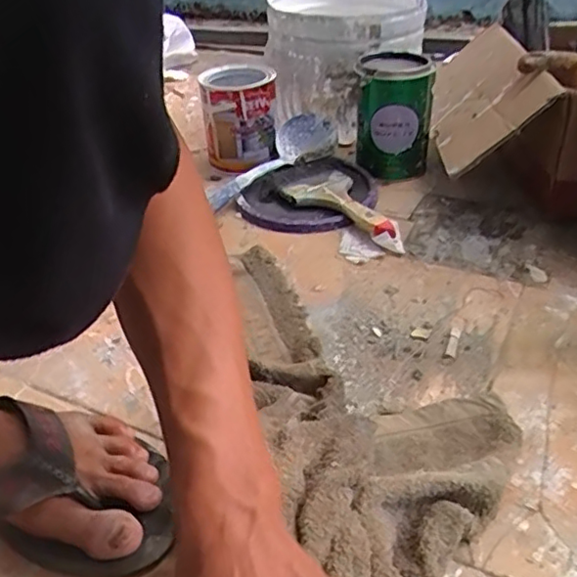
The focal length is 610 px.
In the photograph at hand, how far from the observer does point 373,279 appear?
0.655m

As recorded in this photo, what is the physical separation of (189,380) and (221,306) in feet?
0.158

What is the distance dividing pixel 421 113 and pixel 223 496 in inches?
24.33

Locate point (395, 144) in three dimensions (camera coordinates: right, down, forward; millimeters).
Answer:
(139, -187, 790)

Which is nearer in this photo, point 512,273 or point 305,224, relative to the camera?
point 512,273

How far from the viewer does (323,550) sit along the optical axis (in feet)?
1.135

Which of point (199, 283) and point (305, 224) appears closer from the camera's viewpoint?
point (199, 283)

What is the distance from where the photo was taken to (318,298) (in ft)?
2.043

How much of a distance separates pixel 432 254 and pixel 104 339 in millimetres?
363

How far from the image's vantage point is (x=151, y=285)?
33.8cm

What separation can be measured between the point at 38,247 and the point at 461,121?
684 mm

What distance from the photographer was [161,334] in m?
0.336

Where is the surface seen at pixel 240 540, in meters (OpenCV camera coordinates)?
(-0.024, 0.123, 0.298)

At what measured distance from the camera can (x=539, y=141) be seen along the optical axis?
0.730 m

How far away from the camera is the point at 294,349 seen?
0.560 meters

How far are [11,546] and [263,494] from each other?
0.713 ft

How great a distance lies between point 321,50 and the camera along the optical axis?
81.8 centimetres

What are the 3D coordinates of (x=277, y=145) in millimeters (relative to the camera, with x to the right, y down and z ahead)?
(-16, -202, 859)

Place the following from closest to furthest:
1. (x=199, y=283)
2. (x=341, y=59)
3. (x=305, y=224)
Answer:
(x=199, y=283) → (x=305, y=224) → (x=341, y=59)

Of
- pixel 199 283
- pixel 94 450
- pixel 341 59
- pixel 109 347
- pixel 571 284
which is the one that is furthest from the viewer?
pixel 341 59

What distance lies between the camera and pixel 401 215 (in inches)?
29.99

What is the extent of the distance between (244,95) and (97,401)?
47.0cm

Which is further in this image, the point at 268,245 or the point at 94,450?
the point at 268,245
